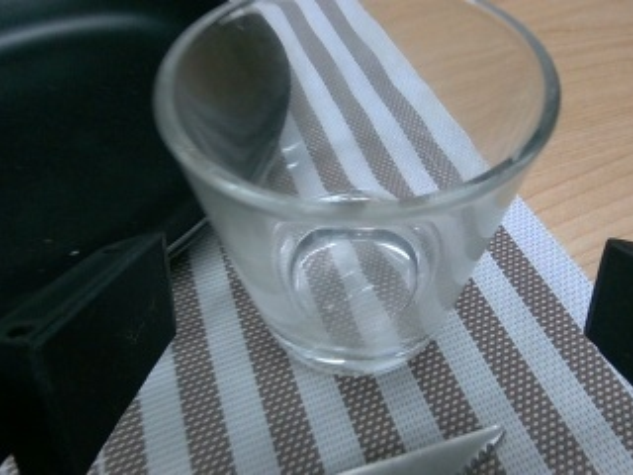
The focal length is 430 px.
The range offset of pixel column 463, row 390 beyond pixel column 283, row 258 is fifty millimetres.
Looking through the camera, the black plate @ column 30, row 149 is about one hundred eighty-four millimetres away.
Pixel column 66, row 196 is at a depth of one hundred sixty-eight millimetres.
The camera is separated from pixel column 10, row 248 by one hundred fifty-six millimetres.
